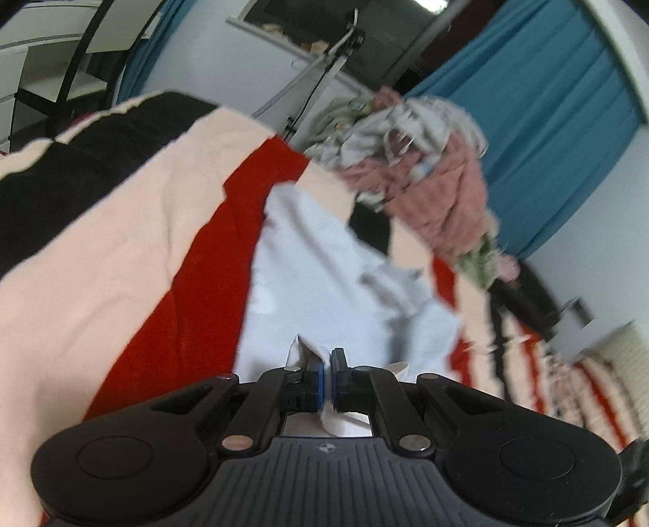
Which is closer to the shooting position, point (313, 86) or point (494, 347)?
point (494, 347)

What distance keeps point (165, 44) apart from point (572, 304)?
9.227ft

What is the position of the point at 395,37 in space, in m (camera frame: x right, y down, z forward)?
(0.372, -1.318, 1.217)

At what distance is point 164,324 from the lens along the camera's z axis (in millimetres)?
192

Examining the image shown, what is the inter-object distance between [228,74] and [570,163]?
213.7 centimetres

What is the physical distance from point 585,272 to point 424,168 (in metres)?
1.349

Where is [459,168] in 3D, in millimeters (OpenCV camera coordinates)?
(510, -430, 1028)

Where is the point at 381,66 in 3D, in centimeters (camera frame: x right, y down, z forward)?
(29.7, -116.5, 133.3)

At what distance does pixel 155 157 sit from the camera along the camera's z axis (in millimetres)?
256

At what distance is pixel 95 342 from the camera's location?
147 millimetres

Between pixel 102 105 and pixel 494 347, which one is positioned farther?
pixel 102 105

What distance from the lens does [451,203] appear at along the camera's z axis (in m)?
1.091

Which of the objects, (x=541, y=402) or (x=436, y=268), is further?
(x=541, y=402)

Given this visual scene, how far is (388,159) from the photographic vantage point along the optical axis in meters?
1.111

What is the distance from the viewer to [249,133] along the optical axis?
411 mm

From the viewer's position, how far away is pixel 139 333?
0.570 feet

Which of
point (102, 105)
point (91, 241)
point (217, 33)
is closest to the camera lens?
point (91, 241)

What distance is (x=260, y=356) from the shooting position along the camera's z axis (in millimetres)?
225

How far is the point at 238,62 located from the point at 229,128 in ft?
4.236

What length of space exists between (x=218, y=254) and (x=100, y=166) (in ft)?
0.479

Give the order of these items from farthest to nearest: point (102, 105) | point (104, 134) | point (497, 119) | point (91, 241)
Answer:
point (497, 119), point (102, 105), point (104, 134), point (91, 241)

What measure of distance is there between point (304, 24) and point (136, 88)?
101.0 cm

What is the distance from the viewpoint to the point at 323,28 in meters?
1.174
